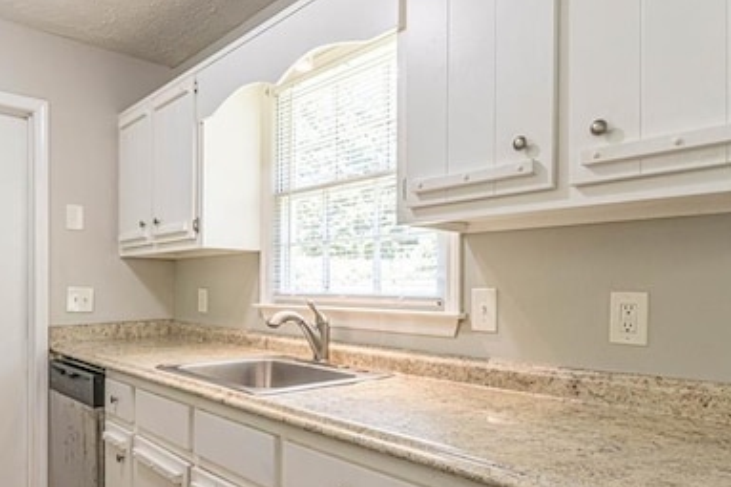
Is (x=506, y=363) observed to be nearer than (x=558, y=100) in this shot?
No

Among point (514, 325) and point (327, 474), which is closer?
point (327, 474)

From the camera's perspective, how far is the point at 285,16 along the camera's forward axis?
6.23 ft

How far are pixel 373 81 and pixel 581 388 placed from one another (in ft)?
4.23

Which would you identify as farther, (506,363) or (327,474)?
(506,363)

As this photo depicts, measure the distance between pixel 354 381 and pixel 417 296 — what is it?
39 centimetres

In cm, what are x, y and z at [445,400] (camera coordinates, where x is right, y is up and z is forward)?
(20, -41, 141)

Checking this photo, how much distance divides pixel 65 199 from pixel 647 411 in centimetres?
269

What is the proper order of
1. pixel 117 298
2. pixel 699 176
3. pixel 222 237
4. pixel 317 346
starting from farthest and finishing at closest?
pixel 117 298 → pixel 222 237 → pixel 317 346 → pixel 699 176

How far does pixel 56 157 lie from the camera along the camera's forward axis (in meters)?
2.72

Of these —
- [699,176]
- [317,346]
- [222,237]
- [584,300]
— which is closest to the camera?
[699,176]

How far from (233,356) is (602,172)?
63.5 inches

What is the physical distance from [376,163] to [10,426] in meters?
2.19

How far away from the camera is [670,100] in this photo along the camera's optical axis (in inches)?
41.8

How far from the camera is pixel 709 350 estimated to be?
126cm

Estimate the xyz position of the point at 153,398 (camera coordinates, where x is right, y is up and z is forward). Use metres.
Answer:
(-0.72, -0.53, 1.78)

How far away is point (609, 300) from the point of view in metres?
1.41

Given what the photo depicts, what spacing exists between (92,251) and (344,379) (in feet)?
5.91

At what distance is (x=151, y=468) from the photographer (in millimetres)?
1745

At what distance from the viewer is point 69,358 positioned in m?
2.39

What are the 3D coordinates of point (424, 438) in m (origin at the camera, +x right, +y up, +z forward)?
(0.11, -0.38, 1.04)

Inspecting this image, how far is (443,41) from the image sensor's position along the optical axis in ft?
4.64

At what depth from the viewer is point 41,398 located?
8.46 feet
